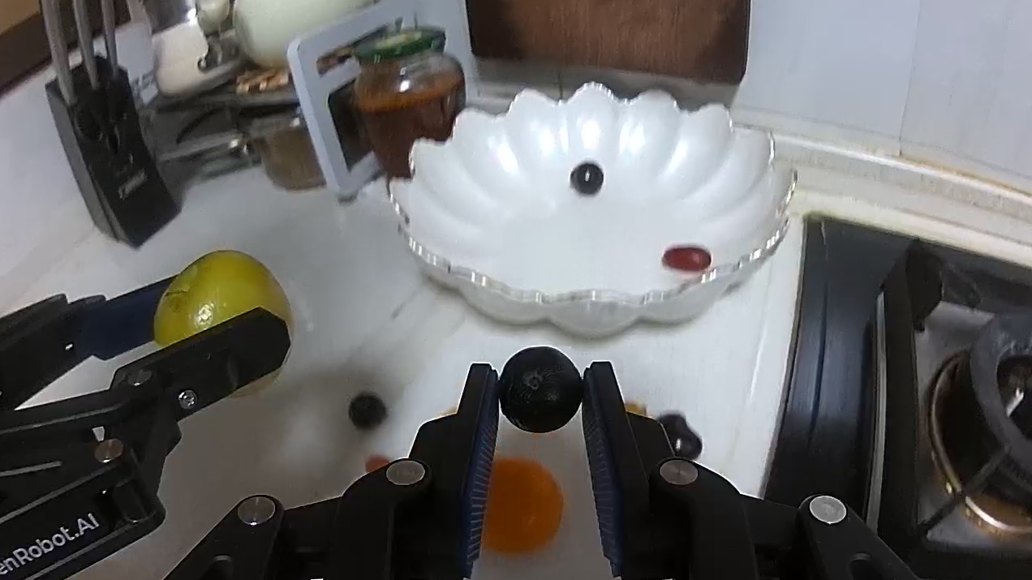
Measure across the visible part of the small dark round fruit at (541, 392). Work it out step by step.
True span ≈ 2.2 cm
Endpoints: (541, 346), (541, 434)
Apparent span = 434 − 346 = 88 px
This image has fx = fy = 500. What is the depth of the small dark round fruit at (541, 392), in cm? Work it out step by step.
Depth = focal length × true span / apparent span = 500 × 2.2 / 88 = 12.5 cm
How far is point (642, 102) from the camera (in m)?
0.442
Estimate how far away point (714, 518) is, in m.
0.065
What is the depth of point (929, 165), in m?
0.349
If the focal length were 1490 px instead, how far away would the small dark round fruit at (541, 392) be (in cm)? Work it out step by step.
Depth = focal length × true span / apparent span = 1490 × 2.2 / 88 = 37.3 cm
